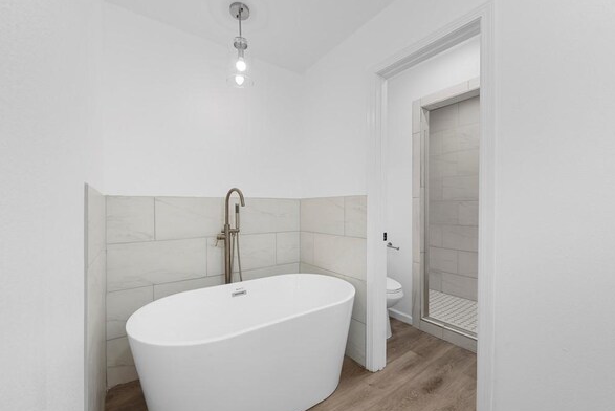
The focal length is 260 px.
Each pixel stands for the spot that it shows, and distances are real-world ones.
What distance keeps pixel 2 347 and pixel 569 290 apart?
161 cm

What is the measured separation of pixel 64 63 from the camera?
2.41 feet

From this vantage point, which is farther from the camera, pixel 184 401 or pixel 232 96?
pixel 232 96

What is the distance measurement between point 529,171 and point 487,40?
662 mm

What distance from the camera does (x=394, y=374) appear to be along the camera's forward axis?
1802mm

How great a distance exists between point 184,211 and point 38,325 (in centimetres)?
150

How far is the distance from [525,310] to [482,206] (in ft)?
1.58

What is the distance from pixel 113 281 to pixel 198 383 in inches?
40.0

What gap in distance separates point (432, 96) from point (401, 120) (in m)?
0.34

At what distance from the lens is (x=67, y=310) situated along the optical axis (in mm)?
696

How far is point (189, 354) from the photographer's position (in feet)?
3.42

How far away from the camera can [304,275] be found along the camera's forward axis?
210 centimetres

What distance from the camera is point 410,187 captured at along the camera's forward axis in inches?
103

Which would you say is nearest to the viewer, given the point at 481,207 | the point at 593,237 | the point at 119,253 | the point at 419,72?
the point at 593,237

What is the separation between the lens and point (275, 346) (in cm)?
127

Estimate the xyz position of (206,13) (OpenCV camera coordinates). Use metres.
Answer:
(-0.68, -1.30, 1.76)

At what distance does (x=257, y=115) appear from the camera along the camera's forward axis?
7.47 ft

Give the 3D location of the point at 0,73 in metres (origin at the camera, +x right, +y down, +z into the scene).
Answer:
(-0.45, -0.19, 0.37)

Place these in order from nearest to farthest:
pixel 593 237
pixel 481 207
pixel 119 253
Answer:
pixel 593 237 → pixel 481 207 → pixel 119 253

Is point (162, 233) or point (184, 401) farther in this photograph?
point (162, 233)

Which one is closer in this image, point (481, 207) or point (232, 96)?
point (481, 207)

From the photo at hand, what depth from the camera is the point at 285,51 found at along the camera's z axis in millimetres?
2216

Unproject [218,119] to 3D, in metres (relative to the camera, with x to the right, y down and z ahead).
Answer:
(-0.72, -0.69, 2.08)
